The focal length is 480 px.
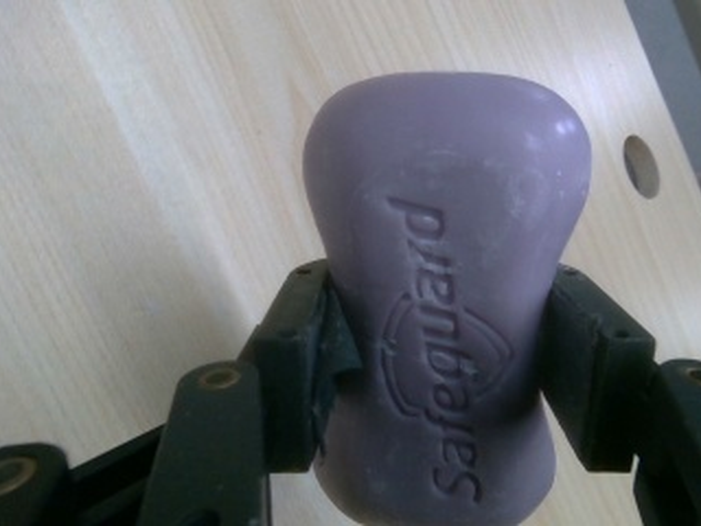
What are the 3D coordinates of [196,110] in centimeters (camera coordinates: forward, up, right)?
(17.7, 5.5, -5.6)

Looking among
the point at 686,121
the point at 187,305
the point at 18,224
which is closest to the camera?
the point at 18,224

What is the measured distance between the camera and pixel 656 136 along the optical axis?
0.380 m

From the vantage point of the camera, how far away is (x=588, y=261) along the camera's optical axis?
0.967ft

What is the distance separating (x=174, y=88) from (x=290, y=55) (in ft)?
0.174

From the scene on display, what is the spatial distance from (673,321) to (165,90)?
368 mm

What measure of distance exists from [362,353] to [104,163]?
0.398ft

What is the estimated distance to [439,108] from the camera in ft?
0.231

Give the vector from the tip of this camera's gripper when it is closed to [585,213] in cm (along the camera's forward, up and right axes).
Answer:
(19.2, 3.9, 13.8)

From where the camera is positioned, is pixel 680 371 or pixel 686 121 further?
pixel 686 121

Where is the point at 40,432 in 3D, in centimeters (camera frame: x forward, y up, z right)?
(13.9, -4.7, -8.6)

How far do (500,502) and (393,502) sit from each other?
0.019 metres

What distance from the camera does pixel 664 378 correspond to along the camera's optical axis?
63 mm

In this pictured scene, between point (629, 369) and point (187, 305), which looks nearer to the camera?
point (629, 369)

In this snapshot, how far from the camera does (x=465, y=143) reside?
2.70 inches

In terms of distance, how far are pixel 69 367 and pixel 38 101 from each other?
81 millimetres

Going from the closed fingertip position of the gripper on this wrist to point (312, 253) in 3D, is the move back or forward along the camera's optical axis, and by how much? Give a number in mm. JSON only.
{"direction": "forward", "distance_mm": 81}

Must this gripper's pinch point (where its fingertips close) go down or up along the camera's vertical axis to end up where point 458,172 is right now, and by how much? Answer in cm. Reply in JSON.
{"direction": "up", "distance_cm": 2.0}

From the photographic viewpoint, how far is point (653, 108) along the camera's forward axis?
0.386m

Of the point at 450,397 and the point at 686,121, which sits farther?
the point at 686,121

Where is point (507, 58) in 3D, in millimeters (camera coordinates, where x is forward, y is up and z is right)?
(286, 126, 97)

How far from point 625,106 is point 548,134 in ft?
1.187

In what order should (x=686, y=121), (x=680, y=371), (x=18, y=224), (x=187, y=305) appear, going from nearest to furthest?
(x=680, y=371)
(x=18, y=224)
(x=187, y=305)
(x=686, y=121)

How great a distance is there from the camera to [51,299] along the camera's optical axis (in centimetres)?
14.5

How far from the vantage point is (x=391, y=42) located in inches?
9.27

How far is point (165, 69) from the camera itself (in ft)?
0.570

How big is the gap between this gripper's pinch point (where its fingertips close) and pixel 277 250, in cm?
8.7
